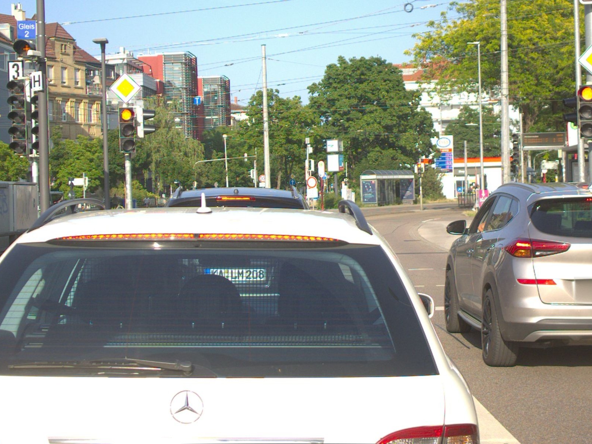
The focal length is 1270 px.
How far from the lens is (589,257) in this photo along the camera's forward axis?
10396mm

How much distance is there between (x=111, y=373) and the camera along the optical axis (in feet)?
11.1

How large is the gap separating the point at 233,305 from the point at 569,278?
23.9 ft

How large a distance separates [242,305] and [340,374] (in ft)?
1.38

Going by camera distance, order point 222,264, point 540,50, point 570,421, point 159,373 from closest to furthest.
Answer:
point 159,373 → point 222,264 → point 570,421 → point 540,50

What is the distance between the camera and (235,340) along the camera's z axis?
3555 millimetres

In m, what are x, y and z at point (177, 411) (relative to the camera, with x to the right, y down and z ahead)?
(-0.31, 0.50, 3.32)

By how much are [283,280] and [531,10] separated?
67.2 meters

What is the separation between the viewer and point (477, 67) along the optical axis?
69952 millimetres

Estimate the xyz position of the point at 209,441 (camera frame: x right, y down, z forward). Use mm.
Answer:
(-223, 564, 3280)

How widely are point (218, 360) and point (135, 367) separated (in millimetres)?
226

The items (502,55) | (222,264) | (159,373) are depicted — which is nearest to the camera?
(159,373)

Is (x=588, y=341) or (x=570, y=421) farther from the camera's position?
(x=588, y=341)

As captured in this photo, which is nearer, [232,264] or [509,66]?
[232,264]

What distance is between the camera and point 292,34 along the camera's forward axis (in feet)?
191

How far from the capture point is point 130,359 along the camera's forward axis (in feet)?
11.5

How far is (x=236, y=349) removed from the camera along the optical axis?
135 inches

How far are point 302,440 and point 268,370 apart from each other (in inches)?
9.0

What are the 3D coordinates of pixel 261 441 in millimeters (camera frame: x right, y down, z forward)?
(-92, 570, 3319)

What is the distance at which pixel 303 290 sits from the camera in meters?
3.65

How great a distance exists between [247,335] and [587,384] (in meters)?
7.44

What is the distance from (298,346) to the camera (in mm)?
3917

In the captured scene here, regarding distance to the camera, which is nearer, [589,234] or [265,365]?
[265,365]
